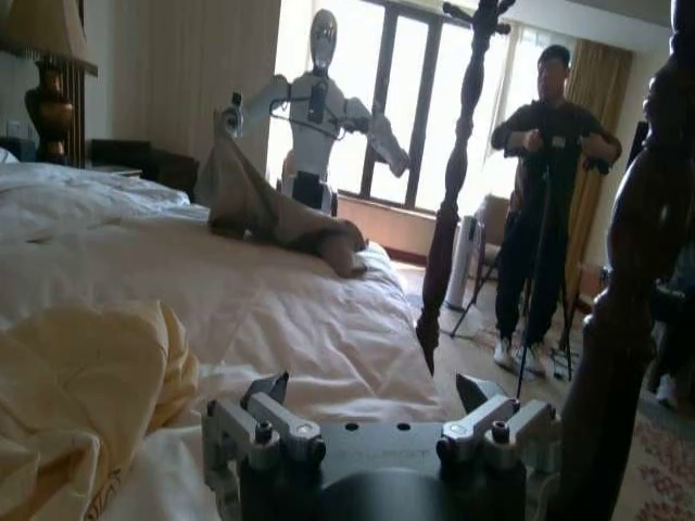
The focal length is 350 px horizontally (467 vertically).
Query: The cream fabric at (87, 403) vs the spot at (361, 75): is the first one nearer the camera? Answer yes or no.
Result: yes
